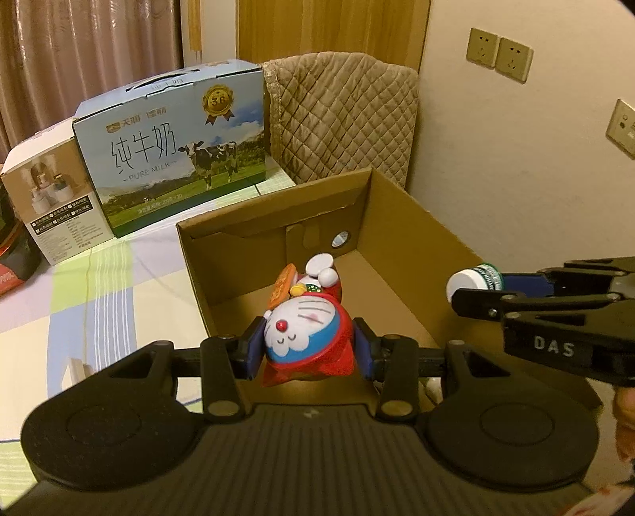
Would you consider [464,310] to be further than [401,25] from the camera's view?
No

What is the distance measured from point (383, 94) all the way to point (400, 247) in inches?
18.00

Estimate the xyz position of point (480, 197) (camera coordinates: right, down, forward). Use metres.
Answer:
(0.442, -0.142, 0.670)

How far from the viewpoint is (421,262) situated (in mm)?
290

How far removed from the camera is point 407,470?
41 millimetres

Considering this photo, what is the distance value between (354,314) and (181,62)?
124.2 cm

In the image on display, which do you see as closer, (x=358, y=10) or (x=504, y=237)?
(x=358, y=10)

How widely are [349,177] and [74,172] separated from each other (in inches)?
13.98

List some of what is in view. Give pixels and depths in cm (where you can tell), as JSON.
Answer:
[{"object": "toy", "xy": [308, 334], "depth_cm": 12.2}, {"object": "smaller white carton", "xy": [48, 199]}, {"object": "milk carton", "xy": [171, 155], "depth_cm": 36.7}, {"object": "open box", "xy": [401, 206], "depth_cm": 28.9}, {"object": "jar", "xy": [474, 278], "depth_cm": 17.0}]

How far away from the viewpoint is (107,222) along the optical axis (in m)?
0.369

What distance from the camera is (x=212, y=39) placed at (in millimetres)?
555

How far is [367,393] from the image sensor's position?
0.265 m

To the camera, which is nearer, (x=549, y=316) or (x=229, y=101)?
(x=549, y=316)

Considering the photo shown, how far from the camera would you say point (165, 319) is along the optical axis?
0.310 m

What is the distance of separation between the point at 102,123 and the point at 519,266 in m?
0.886

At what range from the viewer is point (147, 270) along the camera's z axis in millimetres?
355

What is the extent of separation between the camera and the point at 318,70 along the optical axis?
503mm

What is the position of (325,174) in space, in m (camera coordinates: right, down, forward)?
(0.033, -0.174, 0.655)
